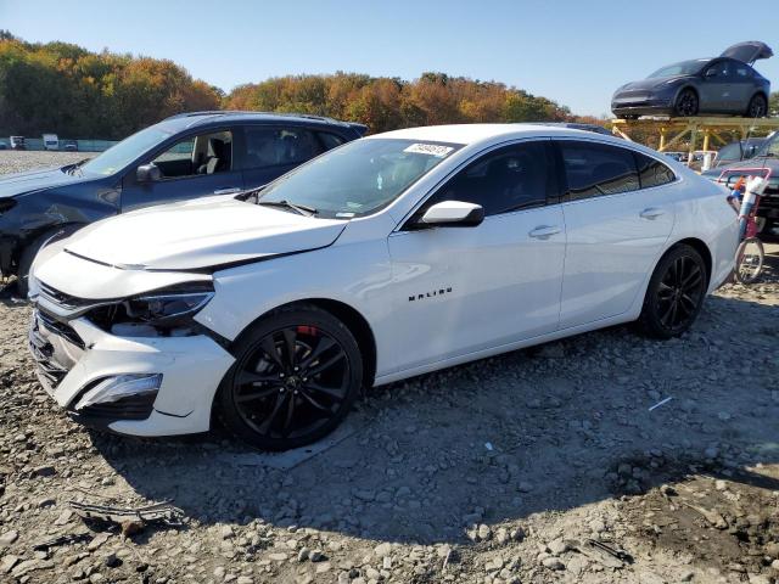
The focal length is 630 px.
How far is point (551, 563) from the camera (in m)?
2.58
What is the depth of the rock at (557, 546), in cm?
267.3
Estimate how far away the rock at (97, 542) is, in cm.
262.8
